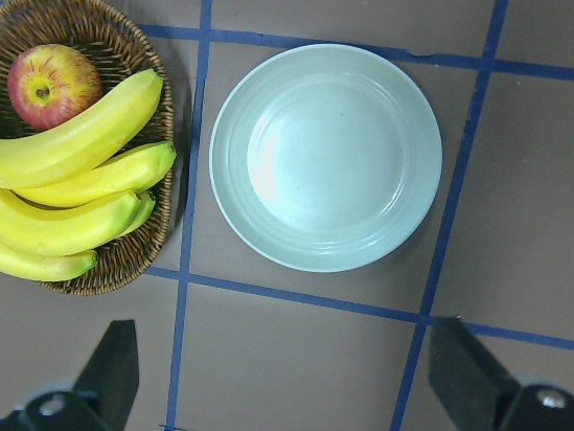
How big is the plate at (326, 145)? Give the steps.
Actual size ≈ 19.6 cm
Edge pixels: (209, 157), (441, 157)
Apparent size = 441 − 209 = 232 px
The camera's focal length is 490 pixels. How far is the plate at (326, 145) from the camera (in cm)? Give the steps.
Depth = focal length × actual size / apparent size = 490 × 19.6 / 232 = 41.4 cm
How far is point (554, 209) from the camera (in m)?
0.420
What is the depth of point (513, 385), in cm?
10.9
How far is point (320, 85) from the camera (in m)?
0.415
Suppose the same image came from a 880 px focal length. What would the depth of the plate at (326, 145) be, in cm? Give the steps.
Depth = focal length × actual size / apparent size = 880 × 19.6 / 232 = 74.3 cm
